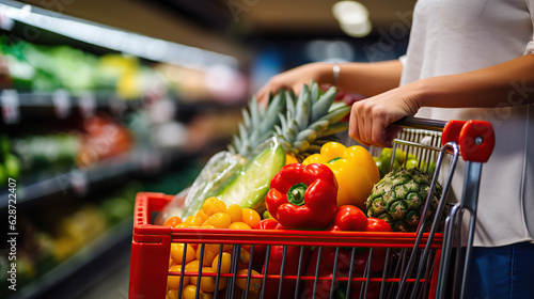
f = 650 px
Quick one: depth of the red bell pepper at (303,197)? 82.7 cm
The red cart handle grip — how wide is it in reality? 5.9 cm
Find the true width of the red bell pepper at (303,197). 9.2 cm
Give me the width of the tomato at (350,219), please. 4.2 cm
how far away is the red cart handle grip from the camera in this shot 73.1 cm
